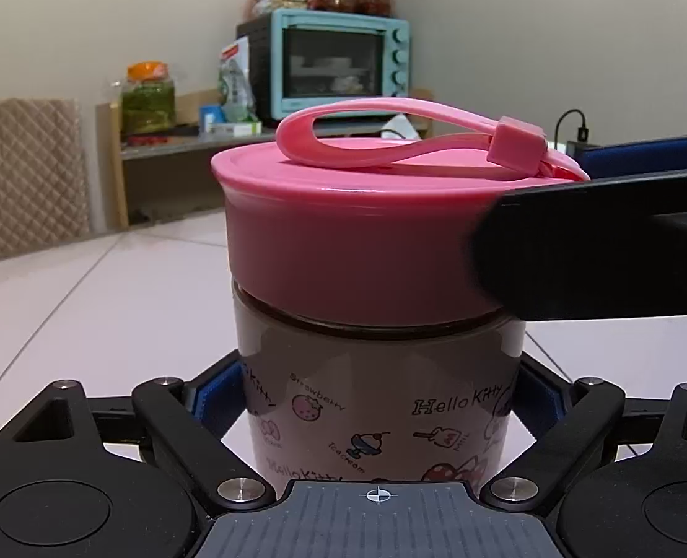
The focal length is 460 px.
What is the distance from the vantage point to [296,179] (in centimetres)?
8.3

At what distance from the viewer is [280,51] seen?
41.03 inches

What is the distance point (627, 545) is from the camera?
44 millimetres

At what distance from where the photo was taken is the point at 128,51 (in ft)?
3.433

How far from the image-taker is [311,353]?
0.311ft

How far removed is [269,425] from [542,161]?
0.294 feet

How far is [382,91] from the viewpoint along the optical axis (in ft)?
4.064

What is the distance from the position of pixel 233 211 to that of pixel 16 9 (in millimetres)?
1298

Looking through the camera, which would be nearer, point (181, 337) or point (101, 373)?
point (101, 373)

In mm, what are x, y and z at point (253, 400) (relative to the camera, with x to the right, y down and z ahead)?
(-23, 31, 115)

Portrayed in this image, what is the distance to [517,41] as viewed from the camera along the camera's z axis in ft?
3.147

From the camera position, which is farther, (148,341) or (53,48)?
(53,48)

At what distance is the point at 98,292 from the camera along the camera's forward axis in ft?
1.208

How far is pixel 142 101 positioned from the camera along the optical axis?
3.330ft

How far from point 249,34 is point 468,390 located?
1.273m

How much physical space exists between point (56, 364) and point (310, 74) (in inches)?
41.22

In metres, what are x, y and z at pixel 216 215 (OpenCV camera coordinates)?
(-0.166, -0.080, 0.586)

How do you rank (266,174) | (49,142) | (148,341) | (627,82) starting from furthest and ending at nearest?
1. (49,142)
2. (627,82)
3. (148,341)
4. (266,174)

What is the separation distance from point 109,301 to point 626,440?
1.221ft

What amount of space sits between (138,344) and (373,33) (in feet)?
3.744

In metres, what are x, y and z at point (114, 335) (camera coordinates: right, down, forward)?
(-0.164, 0.043, 0.302)

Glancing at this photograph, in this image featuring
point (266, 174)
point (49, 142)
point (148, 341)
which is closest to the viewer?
point (266, 174)

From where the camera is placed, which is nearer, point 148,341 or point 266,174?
point 266,174
